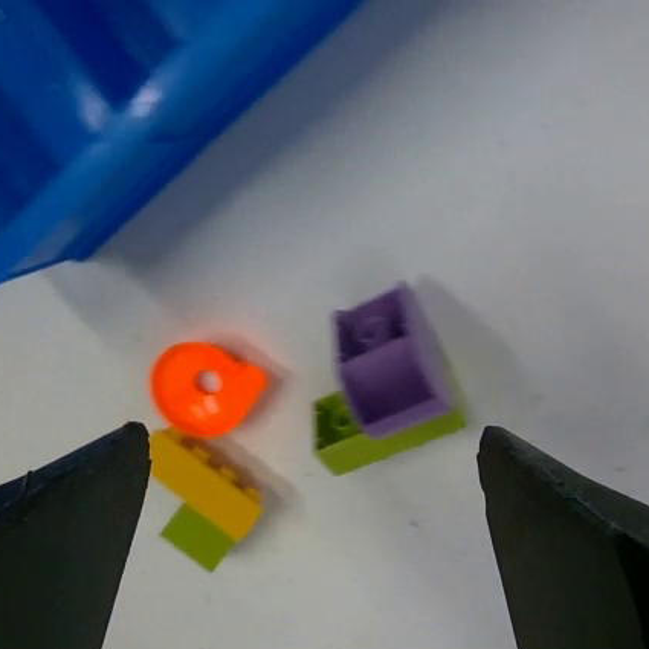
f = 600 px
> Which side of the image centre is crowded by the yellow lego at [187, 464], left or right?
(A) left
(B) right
A
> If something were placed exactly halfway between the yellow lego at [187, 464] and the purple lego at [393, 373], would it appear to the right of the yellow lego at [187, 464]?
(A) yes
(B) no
A
